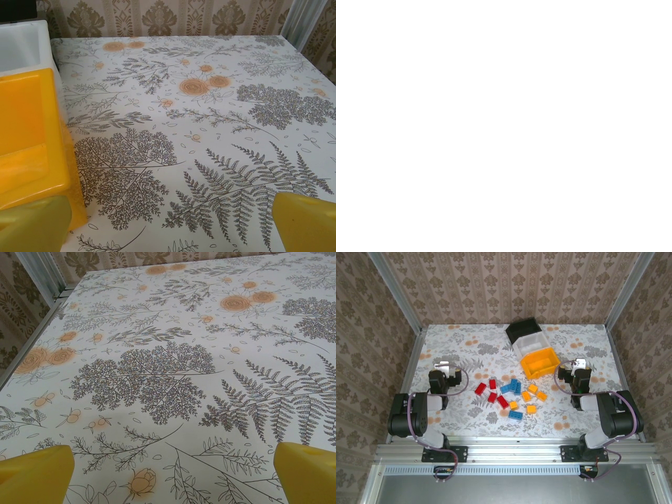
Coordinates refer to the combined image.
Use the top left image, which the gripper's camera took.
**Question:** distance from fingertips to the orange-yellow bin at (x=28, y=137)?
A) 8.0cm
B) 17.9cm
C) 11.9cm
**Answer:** B

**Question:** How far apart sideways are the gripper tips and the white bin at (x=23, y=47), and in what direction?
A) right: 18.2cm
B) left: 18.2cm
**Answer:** B

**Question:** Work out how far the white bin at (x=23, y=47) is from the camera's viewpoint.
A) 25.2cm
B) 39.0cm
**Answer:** A

